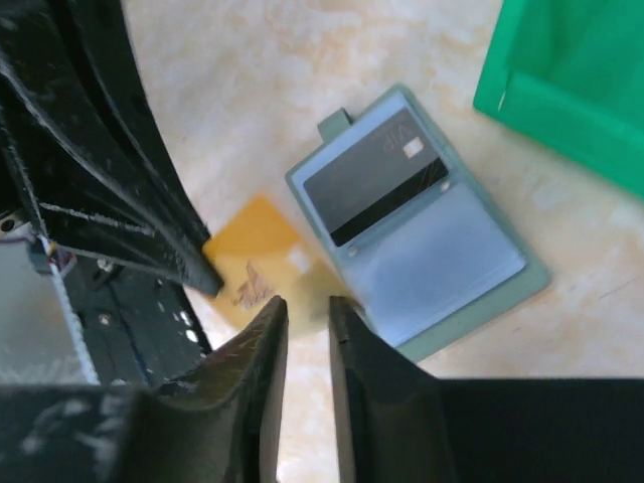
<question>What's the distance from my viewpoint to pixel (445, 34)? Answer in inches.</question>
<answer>11.2</answer>
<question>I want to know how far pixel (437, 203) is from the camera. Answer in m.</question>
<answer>0.261</answer>
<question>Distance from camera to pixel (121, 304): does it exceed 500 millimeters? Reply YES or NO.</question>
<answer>NO</answer>
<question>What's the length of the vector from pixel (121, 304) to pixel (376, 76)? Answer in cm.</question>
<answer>28.7</answer>
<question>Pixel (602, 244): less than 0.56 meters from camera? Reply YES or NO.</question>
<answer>YES</answer>
